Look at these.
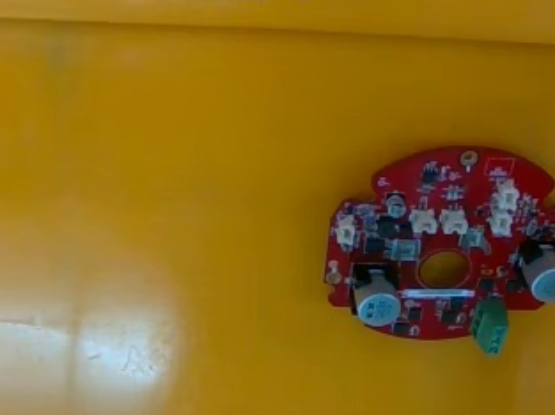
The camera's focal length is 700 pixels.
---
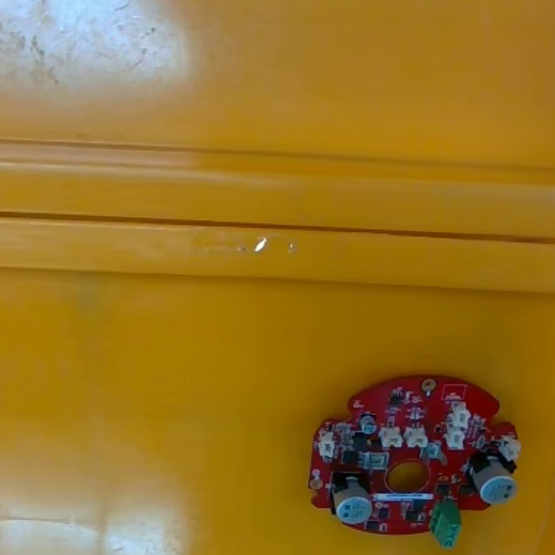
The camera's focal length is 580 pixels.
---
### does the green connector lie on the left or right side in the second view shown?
right

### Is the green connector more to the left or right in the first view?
right

